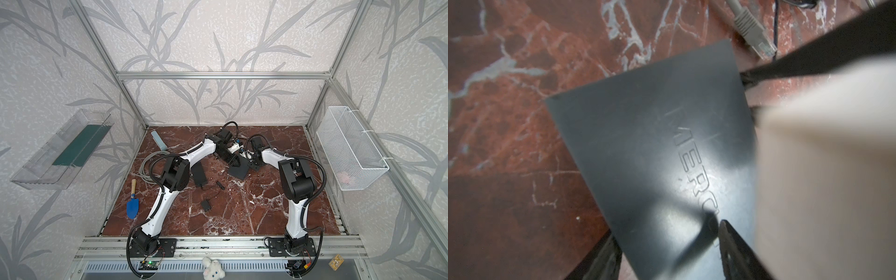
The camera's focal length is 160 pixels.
<question>From the wrist camera's point of view, how high or low is the black switch located at (654, 145) relative to the gripper's aim?
A: down: 5 centimeters B: up: 5 centimeters</question>
<answer>B: up: 5 centimeters</answer>
